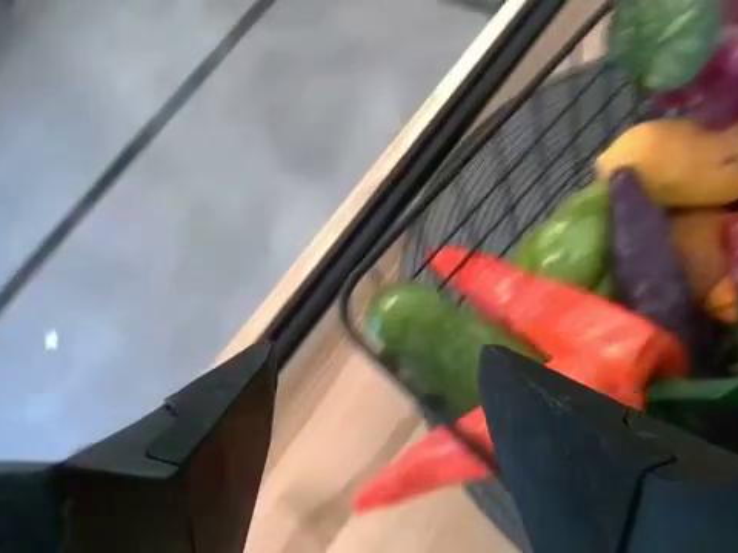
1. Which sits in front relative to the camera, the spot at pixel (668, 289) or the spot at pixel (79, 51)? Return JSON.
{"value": "spot at pixel (668, 289)"}
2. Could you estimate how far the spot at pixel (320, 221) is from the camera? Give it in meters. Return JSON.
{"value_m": 1.39}
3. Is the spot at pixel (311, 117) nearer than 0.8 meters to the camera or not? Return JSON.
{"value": false}
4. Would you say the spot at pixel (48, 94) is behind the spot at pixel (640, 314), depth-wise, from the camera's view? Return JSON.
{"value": true}
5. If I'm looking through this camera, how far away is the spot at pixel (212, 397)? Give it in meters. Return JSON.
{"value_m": 0.08}
